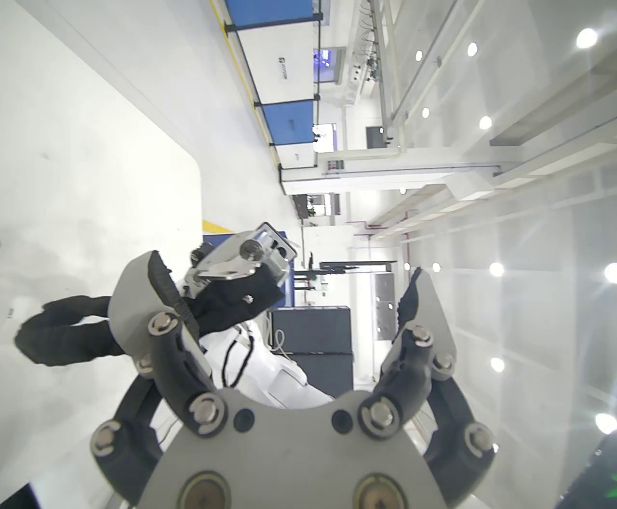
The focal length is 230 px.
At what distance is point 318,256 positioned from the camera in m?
7.091

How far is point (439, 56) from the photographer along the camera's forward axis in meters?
3.936

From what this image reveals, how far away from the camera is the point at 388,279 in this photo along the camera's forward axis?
22.516ft

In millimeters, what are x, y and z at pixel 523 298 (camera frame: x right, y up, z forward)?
(3603, -629, 3418)

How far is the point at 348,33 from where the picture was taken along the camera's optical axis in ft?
15.546

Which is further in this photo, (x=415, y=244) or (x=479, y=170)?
(x=415, y=244)

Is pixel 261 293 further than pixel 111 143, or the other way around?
pixel 111 143

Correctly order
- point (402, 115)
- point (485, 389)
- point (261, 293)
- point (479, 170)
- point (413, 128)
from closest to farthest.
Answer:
point (261, 293), point (485, 389), point (479, 170), point (402, 115), point (413, 128)

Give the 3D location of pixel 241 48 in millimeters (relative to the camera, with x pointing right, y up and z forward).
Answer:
(-753, 2948, 3090)

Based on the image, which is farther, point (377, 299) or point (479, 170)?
point (377, 299)

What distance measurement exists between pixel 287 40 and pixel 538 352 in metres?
5.550

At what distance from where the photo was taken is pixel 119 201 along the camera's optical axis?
0.424m

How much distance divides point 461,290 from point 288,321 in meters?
3.738

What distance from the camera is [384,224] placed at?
728.0cm

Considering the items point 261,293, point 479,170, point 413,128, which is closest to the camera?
point 261,293

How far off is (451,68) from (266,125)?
12.479 feet

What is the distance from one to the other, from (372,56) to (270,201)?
434.0 cm

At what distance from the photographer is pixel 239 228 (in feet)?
9.993

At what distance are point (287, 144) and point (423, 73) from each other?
10.153 feet

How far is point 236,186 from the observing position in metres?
2.953

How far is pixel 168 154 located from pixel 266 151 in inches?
178.70

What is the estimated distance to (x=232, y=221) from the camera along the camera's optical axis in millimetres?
2803

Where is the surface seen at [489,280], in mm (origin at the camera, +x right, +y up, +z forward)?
(3579, -400, 4099)
